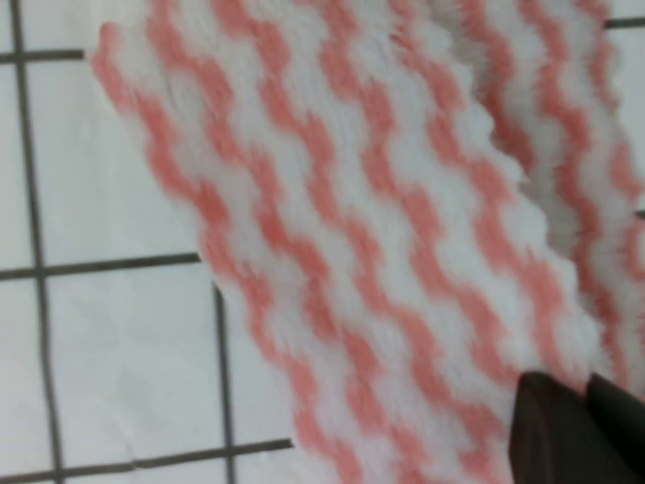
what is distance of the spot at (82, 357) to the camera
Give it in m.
0.145

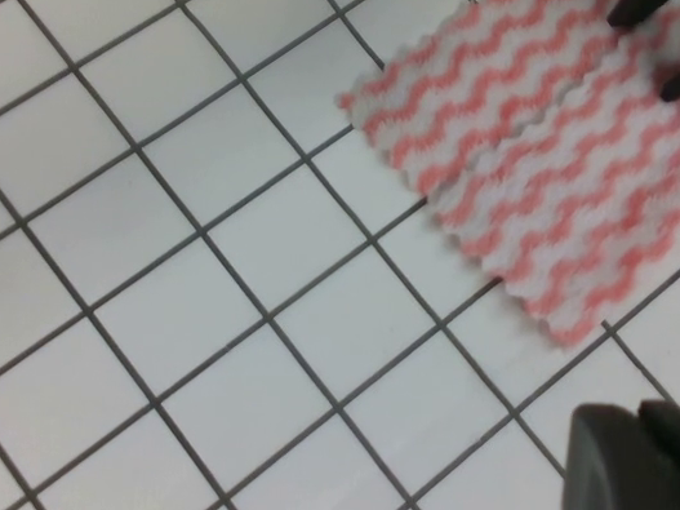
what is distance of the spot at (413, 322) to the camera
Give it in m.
0.285

